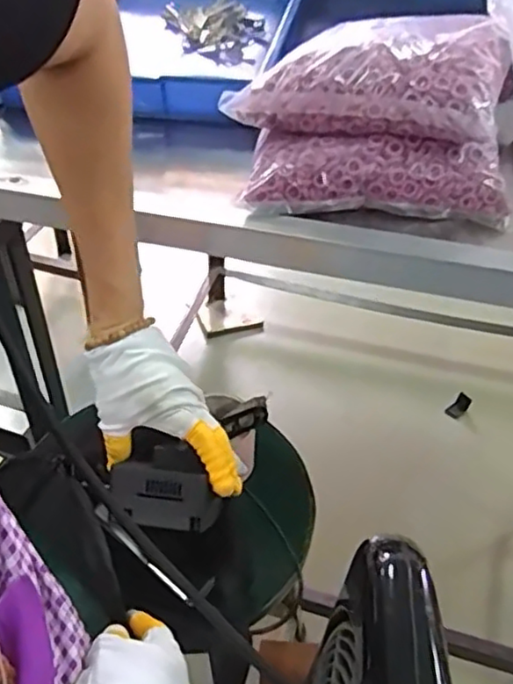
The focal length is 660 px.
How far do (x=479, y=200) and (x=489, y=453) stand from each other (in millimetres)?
958

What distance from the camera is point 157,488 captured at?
0.473m

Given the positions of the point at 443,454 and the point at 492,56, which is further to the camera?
the point at 443,454

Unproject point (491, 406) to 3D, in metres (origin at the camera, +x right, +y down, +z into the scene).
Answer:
(0.502, 0.153, 1.483)

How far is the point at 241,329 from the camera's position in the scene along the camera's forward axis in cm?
165.2

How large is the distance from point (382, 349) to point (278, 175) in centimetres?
111.1

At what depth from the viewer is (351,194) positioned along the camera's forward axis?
552 mm

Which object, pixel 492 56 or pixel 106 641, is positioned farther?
pixel 492 56

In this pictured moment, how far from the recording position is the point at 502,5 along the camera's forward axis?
1.718 feet

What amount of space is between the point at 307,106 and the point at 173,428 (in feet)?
0.896

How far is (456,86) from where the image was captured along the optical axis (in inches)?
20.22

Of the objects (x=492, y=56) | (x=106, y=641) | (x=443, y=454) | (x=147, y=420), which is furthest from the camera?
(x=443, y=454)

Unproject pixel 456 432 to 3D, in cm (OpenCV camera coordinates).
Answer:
(42.3, 20.7, 145.3)

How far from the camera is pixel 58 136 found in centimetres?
42.5

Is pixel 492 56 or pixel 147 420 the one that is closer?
pixel 147 420

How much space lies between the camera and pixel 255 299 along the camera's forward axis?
5.715ft

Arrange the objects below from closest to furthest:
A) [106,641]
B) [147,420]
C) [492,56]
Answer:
[106,641] < [147,420] < [492,56]

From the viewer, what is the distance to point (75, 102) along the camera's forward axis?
0.408 metres

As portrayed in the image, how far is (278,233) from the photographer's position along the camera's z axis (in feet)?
1.781

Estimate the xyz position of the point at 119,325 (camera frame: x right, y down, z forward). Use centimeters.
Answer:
(-10.3, -0.9, 48.4)

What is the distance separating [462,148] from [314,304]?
1.186 metres

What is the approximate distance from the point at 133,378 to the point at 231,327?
1.170 m

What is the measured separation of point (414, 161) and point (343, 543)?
1.008 metres
